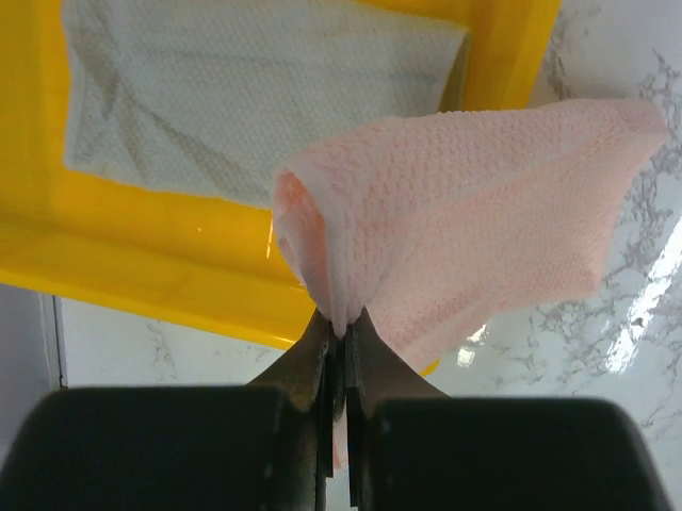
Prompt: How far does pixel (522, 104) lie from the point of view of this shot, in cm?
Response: 20.8 cm

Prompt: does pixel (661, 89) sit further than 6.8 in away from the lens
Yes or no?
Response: yes

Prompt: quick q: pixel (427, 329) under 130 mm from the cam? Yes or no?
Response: no

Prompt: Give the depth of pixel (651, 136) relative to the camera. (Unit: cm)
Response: 23.5 cm

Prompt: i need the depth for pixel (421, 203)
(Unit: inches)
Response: 6.1 in

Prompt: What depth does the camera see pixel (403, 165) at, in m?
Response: 0.150 m

